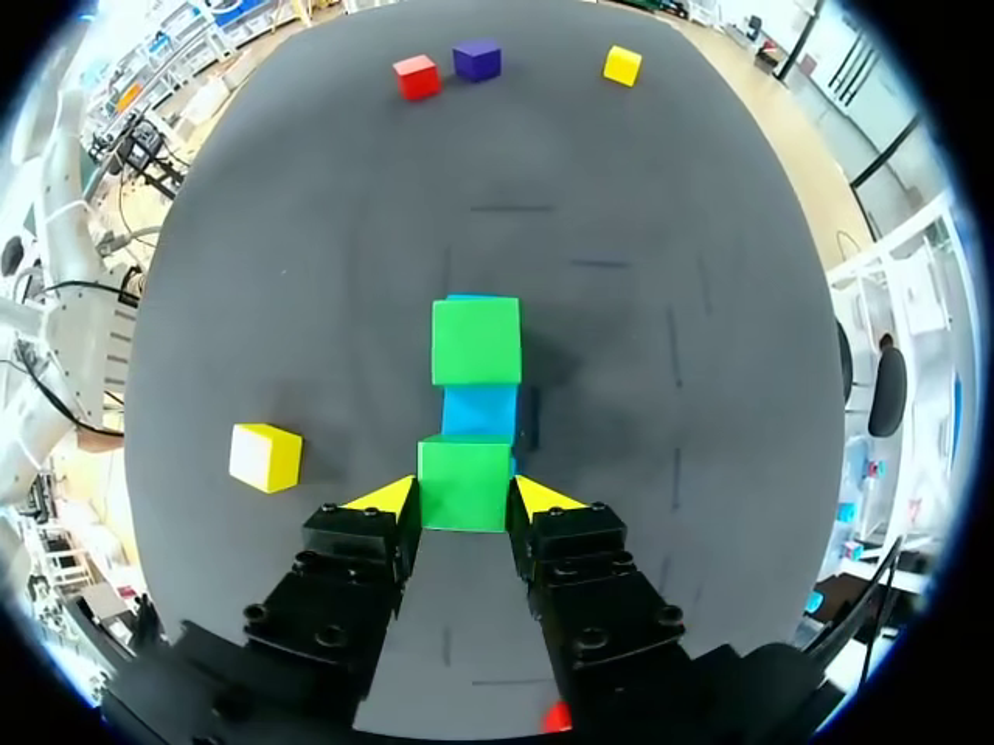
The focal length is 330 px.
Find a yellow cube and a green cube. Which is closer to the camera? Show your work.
Yellow cube: pixel (264, 461), depth ≈ 13.6 cm
Green cube: pixel (477, 329), depth ≈ 11.1 cm
Depths: 11.1 < 13.6
Answer: green cube
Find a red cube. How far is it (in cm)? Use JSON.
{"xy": [420, 89], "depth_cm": 19.8}
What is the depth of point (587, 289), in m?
0.170
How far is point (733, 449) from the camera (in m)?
0.148
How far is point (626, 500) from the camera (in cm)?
15.1
